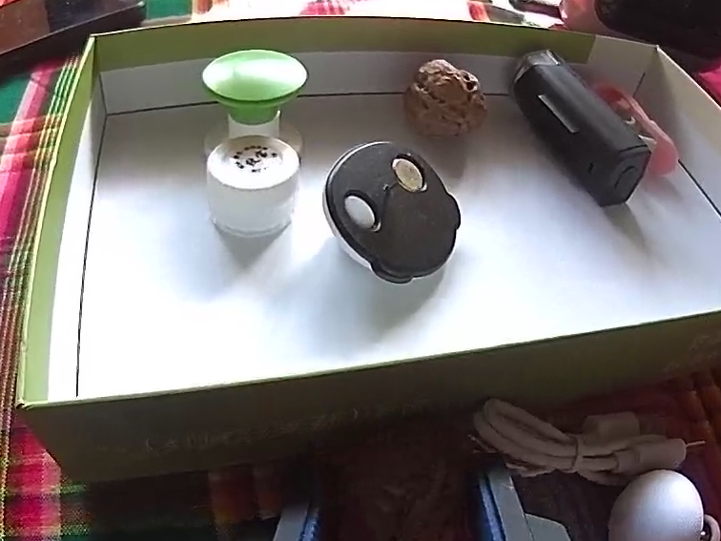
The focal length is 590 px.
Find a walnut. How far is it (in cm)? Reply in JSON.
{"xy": [444, 97], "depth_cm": 18.9}
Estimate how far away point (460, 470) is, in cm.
11.4
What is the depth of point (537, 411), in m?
0.144
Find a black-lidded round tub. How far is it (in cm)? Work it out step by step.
Location: (395, 224)
Endpoints: (347, 152), (436, 271)
Size in the image = sqrt((436 - 347)^2 + (271 - 152)^2) = 149 px
Physical size ≈ 4.0 cm
Depth = focal length * physical size / size in the image = 590 * 4.0 / 149 = 15.8 cm
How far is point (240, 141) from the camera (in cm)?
16.3
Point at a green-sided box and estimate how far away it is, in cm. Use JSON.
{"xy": [400, 404], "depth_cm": 11.7}
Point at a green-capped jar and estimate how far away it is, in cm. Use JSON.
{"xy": [254, 153], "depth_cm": 16.0}
